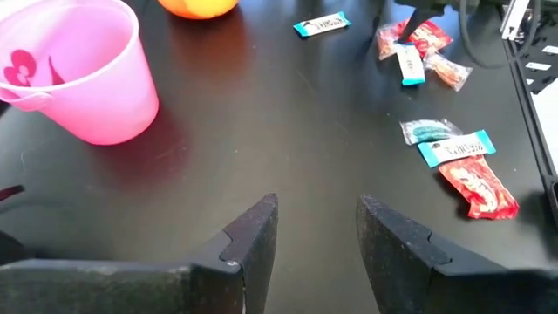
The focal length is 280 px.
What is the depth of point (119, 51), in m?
0.356
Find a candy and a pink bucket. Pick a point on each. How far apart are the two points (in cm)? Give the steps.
Candy: pixel (467, 173), depth ≈ 33.7 cm
Pink bucket: pixel (88, 53), depth ≈ 35.5 cm
Gap across the image ≈ 49.4 cm
Depth gap = 35.5 - 33.7 = 1.8 cm
Straight-line distance = sqrt(gap across the image^2 + depth gap^2) = sqrt(49.4^2 + 1.8^2) = 49.4 cm
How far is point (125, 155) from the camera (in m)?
0.345
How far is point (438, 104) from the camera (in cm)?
40.7
